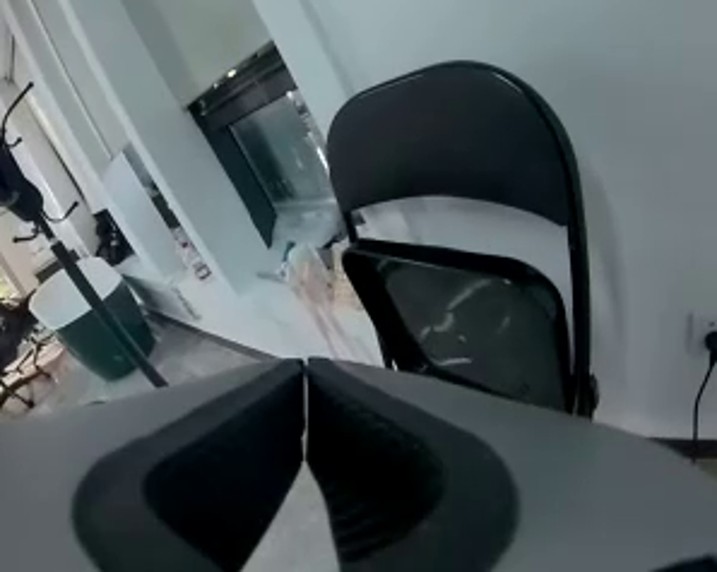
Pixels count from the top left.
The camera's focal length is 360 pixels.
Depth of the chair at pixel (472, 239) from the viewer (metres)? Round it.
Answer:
0.66 m
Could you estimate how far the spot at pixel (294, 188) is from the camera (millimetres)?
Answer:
1358 mm
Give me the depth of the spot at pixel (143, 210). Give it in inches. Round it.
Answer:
73 in
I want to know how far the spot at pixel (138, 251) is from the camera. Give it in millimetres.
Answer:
1967 mm
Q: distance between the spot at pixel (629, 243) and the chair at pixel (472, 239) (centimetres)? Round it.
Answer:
26 cm
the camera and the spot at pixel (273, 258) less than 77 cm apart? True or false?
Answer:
false
